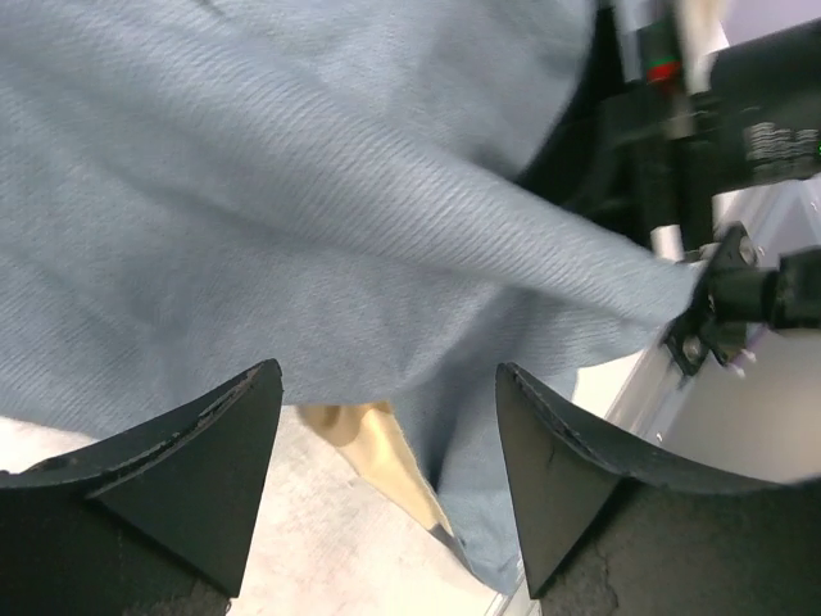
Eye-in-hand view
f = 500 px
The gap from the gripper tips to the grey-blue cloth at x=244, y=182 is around 87 millimetres.
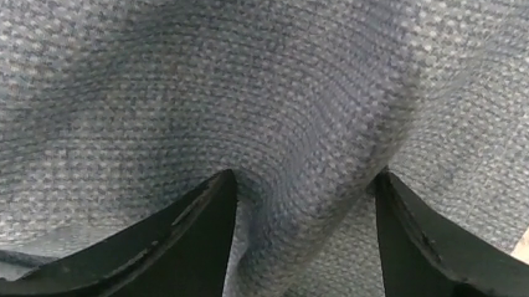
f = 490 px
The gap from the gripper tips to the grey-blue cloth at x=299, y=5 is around 55 millimetres.
